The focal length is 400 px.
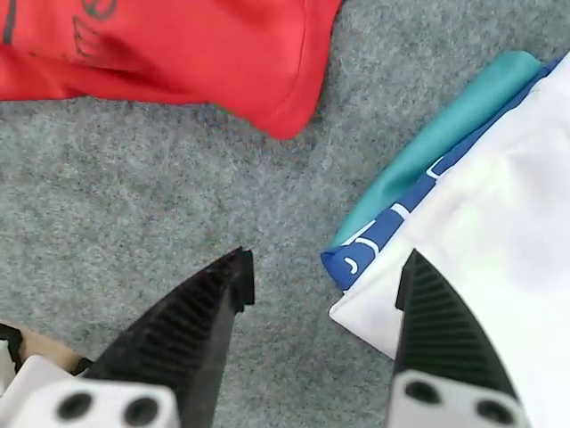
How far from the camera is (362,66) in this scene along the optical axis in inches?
8.15

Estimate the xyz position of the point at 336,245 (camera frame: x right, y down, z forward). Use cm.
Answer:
(3.2, 2.1, 22.7)

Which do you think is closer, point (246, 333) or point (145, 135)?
point (145, 135)

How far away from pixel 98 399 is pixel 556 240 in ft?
0.70

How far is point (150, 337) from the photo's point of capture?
0.09m

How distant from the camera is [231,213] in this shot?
0.23m

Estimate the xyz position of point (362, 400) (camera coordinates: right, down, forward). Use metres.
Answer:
(0.058, 0.134, 0.284)

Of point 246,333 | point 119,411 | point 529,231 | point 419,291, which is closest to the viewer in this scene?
point 119,411

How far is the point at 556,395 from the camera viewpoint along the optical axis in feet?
0.69

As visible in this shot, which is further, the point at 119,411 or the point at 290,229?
the point at 290,229

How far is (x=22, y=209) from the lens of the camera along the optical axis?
0.21 meters

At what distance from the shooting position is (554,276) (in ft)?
0.68

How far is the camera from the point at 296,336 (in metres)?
0.26

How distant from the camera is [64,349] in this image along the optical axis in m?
0.24

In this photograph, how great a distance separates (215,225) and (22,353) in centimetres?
14.0

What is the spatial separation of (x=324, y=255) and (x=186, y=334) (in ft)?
0.44

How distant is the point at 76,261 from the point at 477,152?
0.22 meters

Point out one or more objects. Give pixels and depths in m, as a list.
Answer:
- white shirt (500,204): 0.196 m
- blue shirt (374,242): 0.210 m
- teal shirt (435,143): 0.212 m
